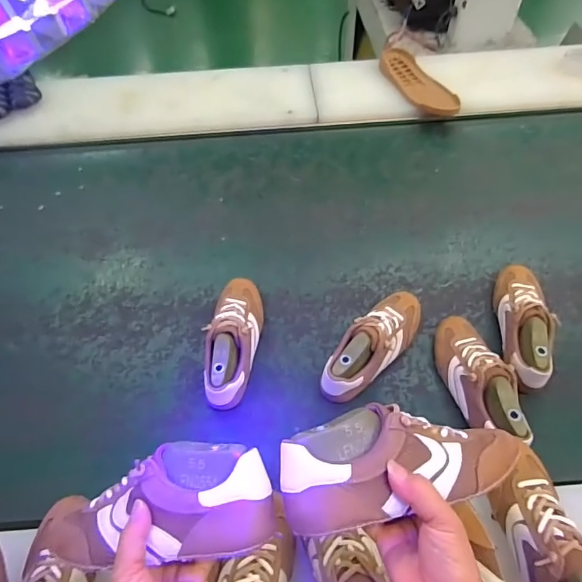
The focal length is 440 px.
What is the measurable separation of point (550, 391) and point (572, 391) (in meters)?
0.03

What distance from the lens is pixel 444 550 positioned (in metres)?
0.32

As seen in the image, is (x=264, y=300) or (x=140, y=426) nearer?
(x=140, y=426)

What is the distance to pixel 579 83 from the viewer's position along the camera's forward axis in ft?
3.85

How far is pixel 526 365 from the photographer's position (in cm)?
66.5

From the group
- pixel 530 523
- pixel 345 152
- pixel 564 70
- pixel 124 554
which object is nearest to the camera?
pixel 124 554

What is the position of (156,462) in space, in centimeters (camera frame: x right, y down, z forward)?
(-11.8, 15.1, 38.5)

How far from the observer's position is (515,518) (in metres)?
0.50

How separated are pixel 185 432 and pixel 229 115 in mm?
825

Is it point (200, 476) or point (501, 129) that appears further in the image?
point (501, 129)

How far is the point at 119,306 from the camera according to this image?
0.81 meters

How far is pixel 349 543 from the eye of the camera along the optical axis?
481 millimetres

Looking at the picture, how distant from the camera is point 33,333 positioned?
2.566 ft

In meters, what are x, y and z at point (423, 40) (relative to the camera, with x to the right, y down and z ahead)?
(0.419, -0.792, 1.381)

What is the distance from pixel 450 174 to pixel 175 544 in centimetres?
93.9

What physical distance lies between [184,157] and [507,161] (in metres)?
0.82

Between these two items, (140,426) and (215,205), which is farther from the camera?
(215,205)

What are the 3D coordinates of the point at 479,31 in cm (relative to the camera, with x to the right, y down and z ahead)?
(52.3, -72.0, 120.9)

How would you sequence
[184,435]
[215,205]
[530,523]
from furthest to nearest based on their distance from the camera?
[215,205], [184,435], [530,523]

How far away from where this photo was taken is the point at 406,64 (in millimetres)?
1154

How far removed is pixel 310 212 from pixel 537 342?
1.637 ft

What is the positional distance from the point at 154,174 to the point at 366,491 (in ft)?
2.92

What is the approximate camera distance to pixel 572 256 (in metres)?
0.85
